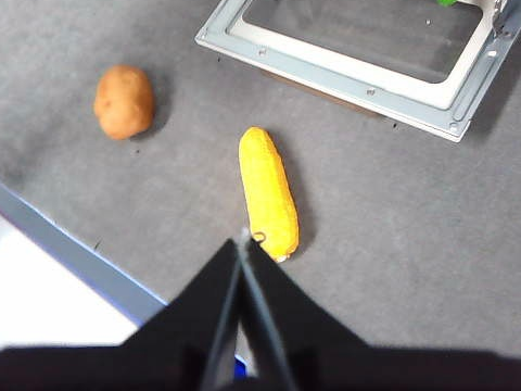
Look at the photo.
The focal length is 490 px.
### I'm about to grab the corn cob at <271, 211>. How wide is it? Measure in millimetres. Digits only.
40

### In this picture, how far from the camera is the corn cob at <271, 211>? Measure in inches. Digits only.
17.0

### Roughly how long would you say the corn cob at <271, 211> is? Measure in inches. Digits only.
5.2

